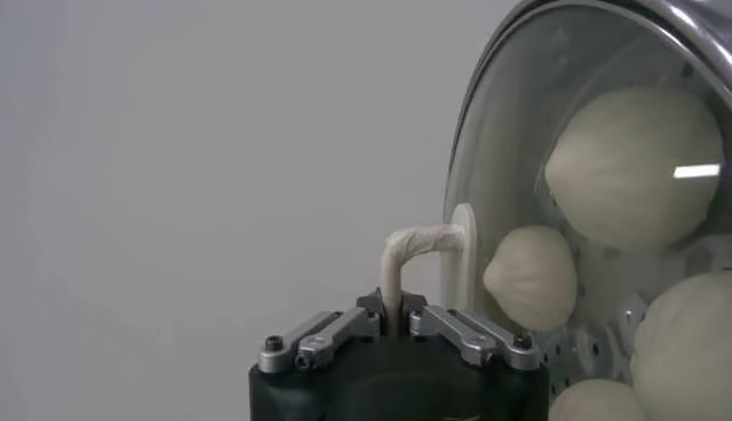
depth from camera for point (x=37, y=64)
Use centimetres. about 43.3 centimetres
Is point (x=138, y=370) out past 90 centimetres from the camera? no
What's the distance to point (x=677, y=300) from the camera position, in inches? about 5.0 inches
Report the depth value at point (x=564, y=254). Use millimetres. about 235 millimetres
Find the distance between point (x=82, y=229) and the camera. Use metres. about 0.448 metres
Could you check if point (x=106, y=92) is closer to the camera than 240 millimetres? no
